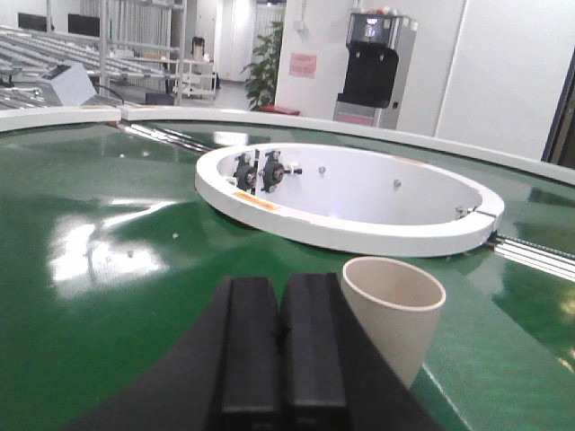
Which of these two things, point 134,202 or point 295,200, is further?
point 295,200

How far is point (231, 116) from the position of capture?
1561 millimetres

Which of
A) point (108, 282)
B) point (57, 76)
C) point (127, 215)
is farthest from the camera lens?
point (57, 76)

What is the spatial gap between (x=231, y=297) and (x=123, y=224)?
54.6 centimetres

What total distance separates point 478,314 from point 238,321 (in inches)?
18.92

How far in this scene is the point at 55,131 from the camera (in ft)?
3.540

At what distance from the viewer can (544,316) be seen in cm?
52.0

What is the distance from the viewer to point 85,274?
479 mm

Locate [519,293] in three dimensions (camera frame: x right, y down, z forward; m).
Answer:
(0.309, 0.125, 0.573)

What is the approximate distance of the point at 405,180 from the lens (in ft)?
3.635

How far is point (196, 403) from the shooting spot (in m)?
0.071

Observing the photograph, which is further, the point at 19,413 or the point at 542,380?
the point at 542,380

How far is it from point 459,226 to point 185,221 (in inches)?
16.17

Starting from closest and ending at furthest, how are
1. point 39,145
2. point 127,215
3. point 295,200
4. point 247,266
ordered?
point 247,266 → point 127,215 → point 39,145 → point 295,200

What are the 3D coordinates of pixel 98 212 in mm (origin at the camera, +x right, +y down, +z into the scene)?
(-261, 24, 645)

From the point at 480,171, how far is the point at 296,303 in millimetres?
1350

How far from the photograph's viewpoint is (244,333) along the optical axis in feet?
0.313

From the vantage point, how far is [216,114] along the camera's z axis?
1.528 meters

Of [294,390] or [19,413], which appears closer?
[294,390]

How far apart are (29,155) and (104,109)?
1.414 feet

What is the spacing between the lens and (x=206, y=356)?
8.6cm

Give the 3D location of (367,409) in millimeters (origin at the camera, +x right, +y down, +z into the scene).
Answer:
(14, 35, 73)

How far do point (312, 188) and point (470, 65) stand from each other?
2.682 meters
